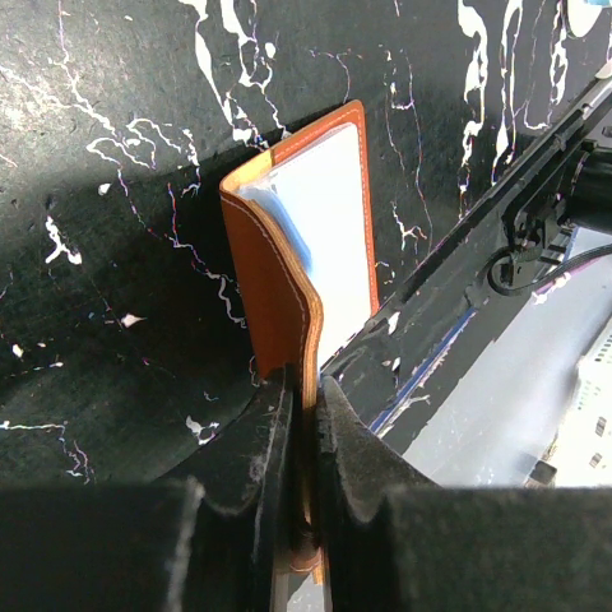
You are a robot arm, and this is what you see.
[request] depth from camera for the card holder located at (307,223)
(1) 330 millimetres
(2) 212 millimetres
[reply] 2
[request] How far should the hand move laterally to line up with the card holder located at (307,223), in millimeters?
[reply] Right: 1 millimetre
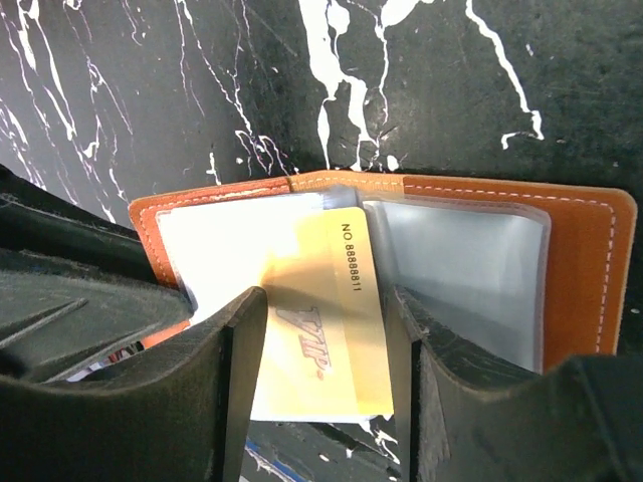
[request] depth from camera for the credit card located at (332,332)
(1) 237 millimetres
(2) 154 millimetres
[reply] 2
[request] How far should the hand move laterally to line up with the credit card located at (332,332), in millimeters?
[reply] Right: 3 millimetres
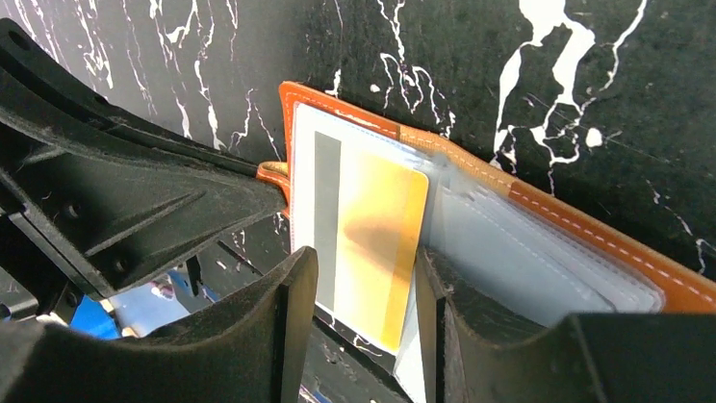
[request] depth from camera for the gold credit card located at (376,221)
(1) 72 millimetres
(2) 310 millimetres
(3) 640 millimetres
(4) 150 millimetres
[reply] 4
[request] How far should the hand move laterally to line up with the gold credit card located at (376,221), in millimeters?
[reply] Right: 5 millimetres
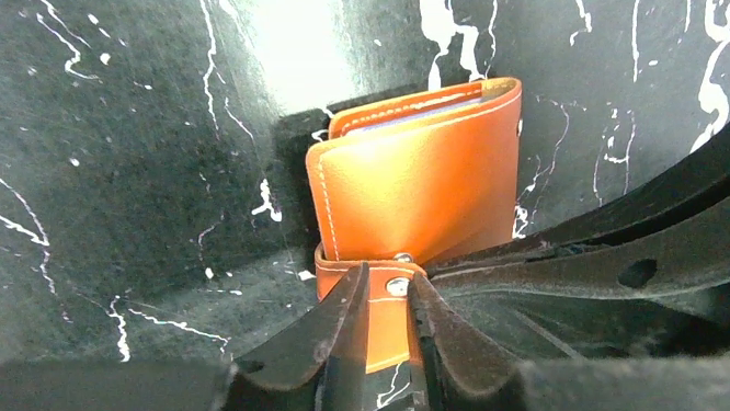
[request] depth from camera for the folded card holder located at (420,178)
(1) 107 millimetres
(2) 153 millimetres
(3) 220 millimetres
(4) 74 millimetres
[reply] 2
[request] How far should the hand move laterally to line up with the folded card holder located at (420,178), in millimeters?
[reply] Right: 11 millimetres
